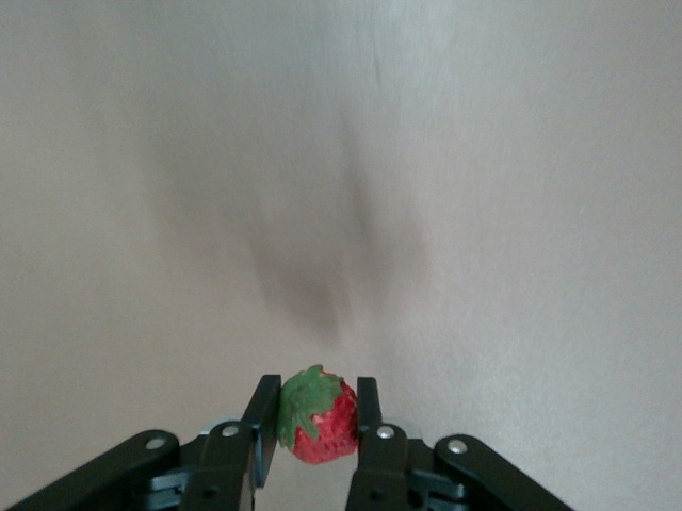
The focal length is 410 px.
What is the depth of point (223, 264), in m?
0.22
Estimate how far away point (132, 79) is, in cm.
21.7
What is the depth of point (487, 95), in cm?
19.7
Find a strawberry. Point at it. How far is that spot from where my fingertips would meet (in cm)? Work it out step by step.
Where the fingertips would meet: at (318, 416), depth ≈ 16.4 cm
Strawberry: at (318, 405), depth ≈ 13.5 cm
Ahead = object depth - fingertip depth = 13.5 - 16.4 = -2.9 cm
Right of the fingertips ≈ 0.2 cm
Down from the fingertips ≈ -1.5 cm
Distance = sqrt(ahead^2 + right^2 + down^2) = sqrt((-2.9)^2 + 0.2^2 + (-1.5)^2) = 3.3 cm
